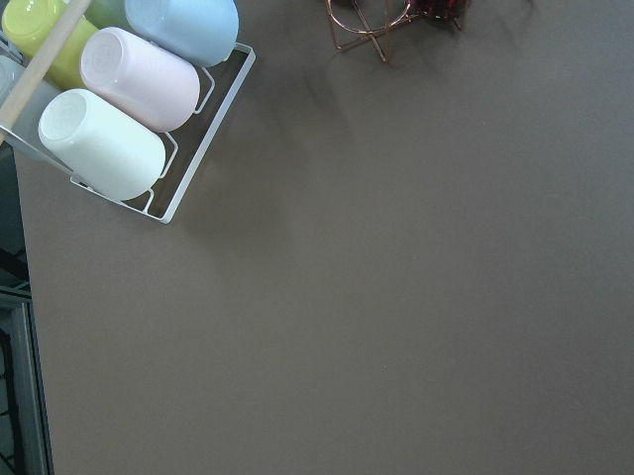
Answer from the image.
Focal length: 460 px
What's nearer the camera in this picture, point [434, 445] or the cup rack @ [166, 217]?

Point [434, 445].

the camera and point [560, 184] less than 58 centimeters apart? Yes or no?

Yes.

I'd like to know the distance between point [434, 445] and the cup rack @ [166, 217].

Roughly 34 centimeters.

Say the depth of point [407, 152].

Roughly 47 centimeters.

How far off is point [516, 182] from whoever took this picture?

Roughly 45 centimeters.

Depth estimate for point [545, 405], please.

Roughly 39 centimeters.

